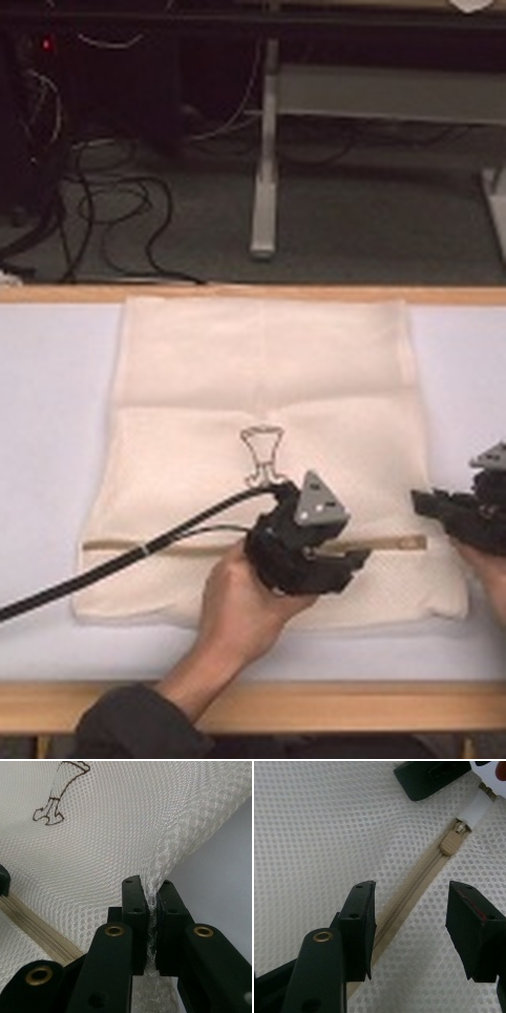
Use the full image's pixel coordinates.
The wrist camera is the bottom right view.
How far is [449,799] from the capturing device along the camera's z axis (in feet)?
0.557

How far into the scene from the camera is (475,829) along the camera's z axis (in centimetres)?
16.6

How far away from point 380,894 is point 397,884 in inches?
0.53

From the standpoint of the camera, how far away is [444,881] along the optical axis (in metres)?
0.154

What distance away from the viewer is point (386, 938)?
142mm

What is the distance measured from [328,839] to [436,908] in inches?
3.68

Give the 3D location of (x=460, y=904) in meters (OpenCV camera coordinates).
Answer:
(0.031, 0.007, 0.086)

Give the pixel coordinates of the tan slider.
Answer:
[453,841]

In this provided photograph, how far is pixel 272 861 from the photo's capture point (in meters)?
0.167

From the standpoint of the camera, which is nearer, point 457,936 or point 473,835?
point 457,936

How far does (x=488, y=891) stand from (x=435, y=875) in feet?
0.121

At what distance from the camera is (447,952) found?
140 millimetres

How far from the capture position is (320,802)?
0.568 ft

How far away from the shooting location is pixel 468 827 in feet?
0.544

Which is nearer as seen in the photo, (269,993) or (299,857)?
(269,993)

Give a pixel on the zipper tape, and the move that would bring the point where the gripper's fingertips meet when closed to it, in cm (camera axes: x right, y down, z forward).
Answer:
(414, 884), offset (0.9, -0.9, 4.0)

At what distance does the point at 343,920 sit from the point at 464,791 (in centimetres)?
14.8

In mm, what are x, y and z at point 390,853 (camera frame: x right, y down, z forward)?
(7, -23, 160)
